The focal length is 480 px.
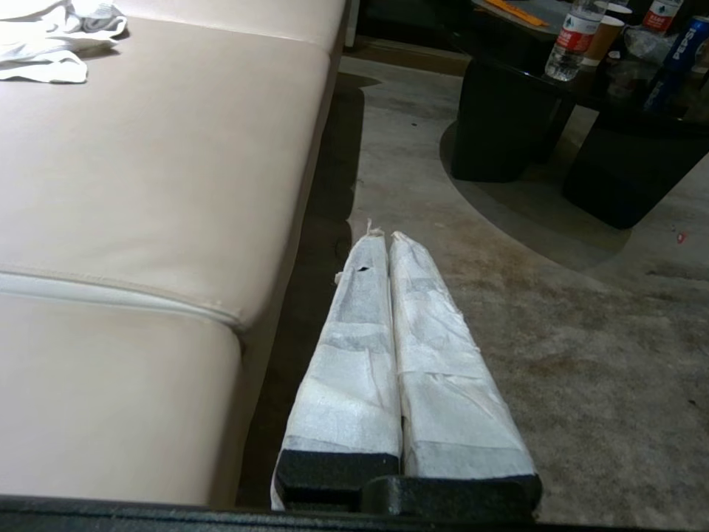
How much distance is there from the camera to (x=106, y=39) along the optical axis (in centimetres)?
74.0

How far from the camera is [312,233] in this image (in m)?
1.195

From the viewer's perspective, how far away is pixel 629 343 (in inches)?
43.52

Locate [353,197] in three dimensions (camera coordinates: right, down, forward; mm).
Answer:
(-5, -190, 1353)

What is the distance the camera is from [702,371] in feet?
3.531

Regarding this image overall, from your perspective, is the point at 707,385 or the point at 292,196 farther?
the point at 707,385

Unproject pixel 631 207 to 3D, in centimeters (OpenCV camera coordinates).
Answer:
(79.4, -16.6, 140.1)

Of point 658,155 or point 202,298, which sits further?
point 658,155

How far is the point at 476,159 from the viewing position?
4.806 ft

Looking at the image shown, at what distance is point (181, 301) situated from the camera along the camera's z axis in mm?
421

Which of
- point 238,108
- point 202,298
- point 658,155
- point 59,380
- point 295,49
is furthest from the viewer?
point 658,155

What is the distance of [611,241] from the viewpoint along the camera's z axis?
4.620ft

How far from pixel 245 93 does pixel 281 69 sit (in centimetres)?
14.3

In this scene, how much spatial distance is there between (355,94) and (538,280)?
1079 mm

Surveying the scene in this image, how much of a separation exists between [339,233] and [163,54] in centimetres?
57.8

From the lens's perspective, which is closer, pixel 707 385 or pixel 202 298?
pixel 202 298

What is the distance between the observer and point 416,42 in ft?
8.048

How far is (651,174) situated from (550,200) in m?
0.282

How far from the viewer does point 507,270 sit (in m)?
1.229

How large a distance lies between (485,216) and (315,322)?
66.2 centimetres

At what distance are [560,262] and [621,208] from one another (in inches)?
12.30

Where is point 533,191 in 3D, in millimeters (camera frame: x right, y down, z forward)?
(566, -234, 1544)

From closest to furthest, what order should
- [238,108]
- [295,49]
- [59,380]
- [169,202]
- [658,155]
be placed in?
[59,380], [169,202], [238,108], [295,49], [658,155]
